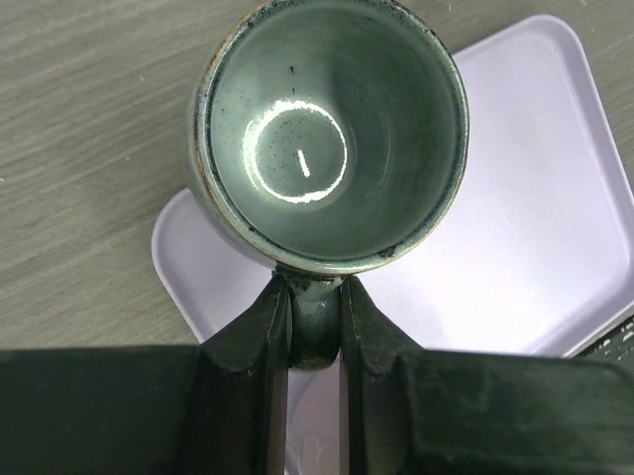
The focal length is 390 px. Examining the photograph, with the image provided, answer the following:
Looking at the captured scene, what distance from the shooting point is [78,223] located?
19.7 centimetres

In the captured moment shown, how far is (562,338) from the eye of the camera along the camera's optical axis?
0.29 meters

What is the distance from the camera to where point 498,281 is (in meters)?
0.27

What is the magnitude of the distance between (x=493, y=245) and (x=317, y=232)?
0.17 m

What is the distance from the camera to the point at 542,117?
270 mm

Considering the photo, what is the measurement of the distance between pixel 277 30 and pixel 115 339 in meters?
0.17

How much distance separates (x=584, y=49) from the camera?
278mm

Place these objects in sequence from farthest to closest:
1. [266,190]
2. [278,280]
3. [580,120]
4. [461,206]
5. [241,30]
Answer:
[580,120]
[461,206]
[266,190]
[278,280]
[241,30]

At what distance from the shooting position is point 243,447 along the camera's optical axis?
70mm

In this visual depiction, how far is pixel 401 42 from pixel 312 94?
3.9 centimetres

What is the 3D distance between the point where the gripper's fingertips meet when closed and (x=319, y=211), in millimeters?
29

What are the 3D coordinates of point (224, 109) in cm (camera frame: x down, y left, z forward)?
(-4.5, 3.2, 13.4)

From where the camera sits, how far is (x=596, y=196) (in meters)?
0.29

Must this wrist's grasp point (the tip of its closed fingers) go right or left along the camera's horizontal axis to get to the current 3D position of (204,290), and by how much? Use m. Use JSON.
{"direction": "left", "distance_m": 0.060}

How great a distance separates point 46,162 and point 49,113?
0.96 inches

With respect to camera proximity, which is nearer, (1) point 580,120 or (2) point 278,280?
(2) point 278,280

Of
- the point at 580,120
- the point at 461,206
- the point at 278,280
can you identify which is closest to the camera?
the point at 278,280

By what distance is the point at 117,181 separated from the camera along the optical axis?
201 mm

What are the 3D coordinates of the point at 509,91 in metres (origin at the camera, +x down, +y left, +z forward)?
(-0.100, -0.130, 0.261)

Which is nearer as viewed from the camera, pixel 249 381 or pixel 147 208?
pixel 249 381

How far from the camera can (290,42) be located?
0.13 meters

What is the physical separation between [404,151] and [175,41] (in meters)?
0.14

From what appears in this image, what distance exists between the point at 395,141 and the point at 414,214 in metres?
0.03

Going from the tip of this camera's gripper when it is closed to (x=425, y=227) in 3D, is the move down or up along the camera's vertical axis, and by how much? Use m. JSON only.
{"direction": "up", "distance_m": 0.021}

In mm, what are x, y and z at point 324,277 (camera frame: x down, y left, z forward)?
(14, -3, 138)

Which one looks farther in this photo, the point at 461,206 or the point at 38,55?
the point at 461,206

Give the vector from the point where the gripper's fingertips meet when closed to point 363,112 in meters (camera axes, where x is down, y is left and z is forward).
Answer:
(-0.067, -0.020, 0.004)
